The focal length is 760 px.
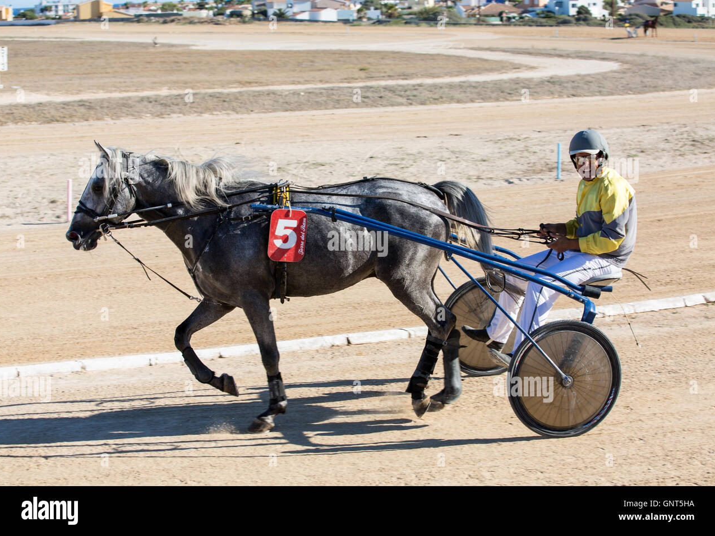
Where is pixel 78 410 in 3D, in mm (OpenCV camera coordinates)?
(-1964, 1000, 5348)

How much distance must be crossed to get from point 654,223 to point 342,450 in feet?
24.6

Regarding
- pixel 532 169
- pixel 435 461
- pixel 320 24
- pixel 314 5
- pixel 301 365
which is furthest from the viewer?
pixel 314 5

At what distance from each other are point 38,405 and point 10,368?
713 millimetres

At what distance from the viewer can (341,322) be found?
722cm

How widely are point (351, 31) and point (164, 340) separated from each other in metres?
43.6

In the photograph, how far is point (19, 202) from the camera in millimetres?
11393

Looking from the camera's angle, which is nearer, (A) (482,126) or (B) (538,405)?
(B) (538,405)

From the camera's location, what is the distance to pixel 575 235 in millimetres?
5074

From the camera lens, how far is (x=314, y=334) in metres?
6.92

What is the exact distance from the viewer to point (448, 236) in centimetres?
528

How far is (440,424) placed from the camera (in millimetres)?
5140

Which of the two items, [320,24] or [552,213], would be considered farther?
[320,24]

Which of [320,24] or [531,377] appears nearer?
[531,377]

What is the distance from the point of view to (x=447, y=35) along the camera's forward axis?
148 ft

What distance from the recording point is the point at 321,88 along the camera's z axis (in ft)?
74.8

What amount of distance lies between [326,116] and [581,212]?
48.6ft

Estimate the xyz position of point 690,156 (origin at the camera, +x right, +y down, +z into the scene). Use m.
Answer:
(6.58, -2.22, 15.05)

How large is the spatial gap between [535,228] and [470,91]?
1343 centimetres

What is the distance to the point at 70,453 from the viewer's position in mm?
4704

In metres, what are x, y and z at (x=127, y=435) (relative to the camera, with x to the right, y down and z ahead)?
(-1.50, 1.09, 4.95)

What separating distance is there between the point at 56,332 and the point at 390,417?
3.52m

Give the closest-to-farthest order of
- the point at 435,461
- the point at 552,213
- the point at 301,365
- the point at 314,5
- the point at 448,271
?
the point at 435,461 → the point at 301,365 → the point at 448,271 → the point at 552,213 → the point at 314,5
